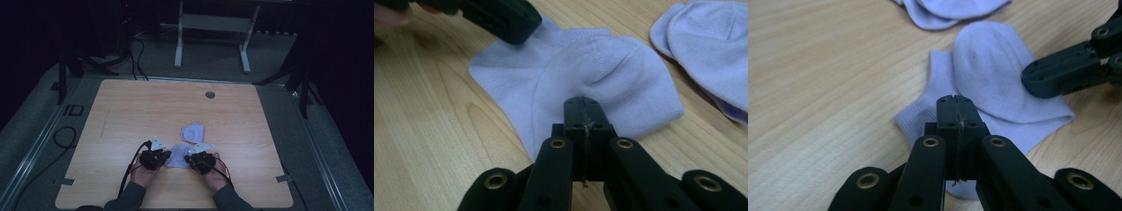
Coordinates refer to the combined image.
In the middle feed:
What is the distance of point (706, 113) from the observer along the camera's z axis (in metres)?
0.117

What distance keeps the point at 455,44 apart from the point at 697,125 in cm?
17.6

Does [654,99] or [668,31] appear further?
[668,31]

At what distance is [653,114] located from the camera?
0.106 meters

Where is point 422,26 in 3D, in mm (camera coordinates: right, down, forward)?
(-113, -65, 156)

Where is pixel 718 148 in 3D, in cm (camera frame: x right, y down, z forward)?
(8.9, 2.4, 10.8)

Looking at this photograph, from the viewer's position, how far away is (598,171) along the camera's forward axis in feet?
0.254

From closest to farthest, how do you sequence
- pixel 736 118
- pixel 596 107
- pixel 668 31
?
pixel 596 107 → pixel 736 118 → pixel 668 31

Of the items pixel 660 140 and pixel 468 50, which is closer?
pixel 660 140

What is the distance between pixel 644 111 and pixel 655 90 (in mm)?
13

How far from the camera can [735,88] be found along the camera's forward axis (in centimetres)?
10.7

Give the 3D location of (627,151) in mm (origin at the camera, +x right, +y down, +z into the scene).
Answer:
(23, 16, 65)

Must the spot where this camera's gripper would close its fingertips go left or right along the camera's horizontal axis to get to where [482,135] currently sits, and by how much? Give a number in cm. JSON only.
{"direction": "left", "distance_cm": 5.5}

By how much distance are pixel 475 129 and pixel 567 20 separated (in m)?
0.109

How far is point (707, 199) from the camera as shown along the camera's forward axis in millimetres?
48

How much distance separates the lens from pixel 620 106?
0.098m

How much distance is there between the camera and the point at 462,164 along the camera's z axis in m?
0.107

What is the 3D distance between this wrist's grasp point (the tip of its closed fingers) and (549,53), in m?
0.049

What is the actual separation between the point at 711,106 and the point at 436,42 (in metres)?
0.199

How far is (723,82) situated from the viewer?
0.109 metres

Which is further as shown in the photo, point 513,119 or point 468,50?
point 468,50

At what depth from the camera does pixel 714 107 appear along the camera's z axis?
11.9 cm

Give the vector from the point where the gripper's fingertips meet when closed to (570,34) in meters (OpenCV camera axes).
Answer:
(-0.002, -0.056, 0.022)

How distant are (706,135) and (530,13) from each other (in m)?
0.126

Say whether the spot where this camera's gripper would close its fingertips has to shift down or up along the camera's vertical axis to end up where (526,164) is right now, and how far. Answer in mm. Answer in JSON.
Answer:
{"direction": "down", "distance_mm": 27}

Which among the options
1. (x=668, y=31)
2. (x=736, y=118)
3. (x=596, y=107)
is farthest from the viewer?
(x=668, y=31)

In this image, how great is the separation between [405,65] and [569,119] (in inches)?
5.32
